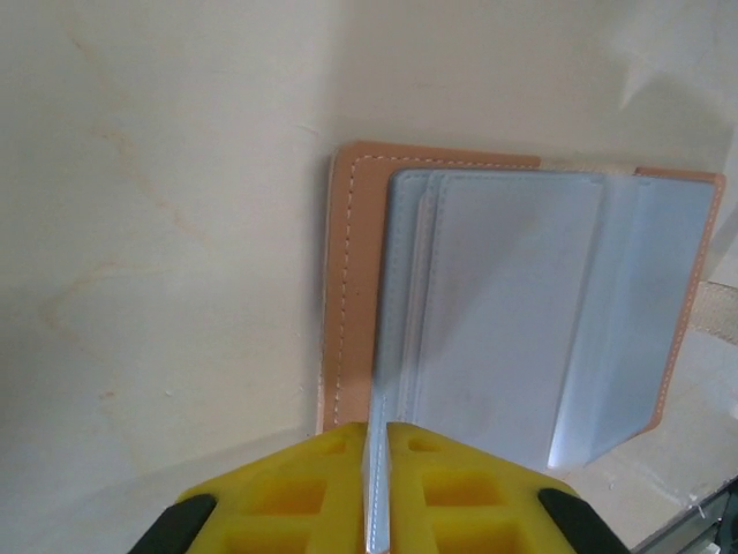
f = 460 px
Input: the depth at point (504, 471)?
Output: Close to 6.9cm.
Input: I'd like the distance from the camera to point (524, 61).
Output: 10.5cm.
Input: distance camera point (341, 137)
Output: That's 8.6cm.
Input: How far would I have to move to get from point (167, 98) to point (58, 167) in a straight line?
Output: Just about 1.9cm.
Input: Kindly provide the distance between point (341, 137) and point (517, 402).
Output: About 8.5cm.
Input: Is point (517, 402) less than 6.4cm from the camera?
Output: No
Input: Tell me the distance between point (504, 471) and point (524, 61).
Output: 8.9cm or so.
